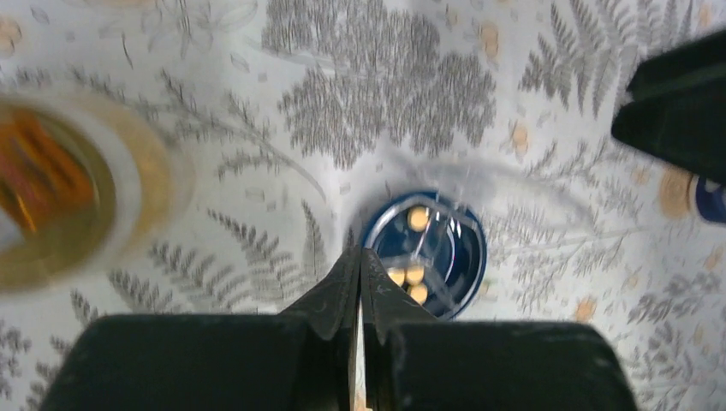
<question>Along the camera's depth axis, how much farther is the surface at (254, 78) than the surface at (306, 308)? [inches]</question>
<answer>About 3 inches</answer>
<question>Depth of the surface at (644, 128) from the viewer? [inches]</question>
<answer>About 4 inches</answer>
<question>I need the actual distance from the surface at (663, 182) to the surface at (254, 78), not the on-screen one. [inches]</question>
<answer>About 11 inches</answer>
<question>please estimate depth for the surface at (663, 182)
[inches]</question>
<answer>About 10 inches</answer>
